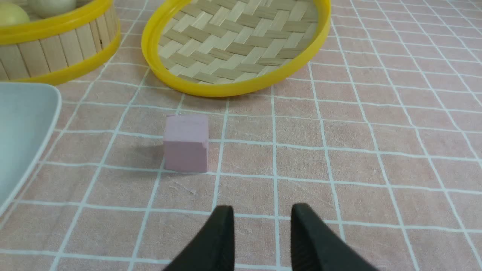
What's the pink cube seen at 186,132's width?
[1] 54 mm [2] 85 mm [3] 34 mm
[3]
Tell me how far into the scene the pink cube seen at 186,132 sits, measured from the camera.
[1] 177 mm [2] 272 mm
[2]
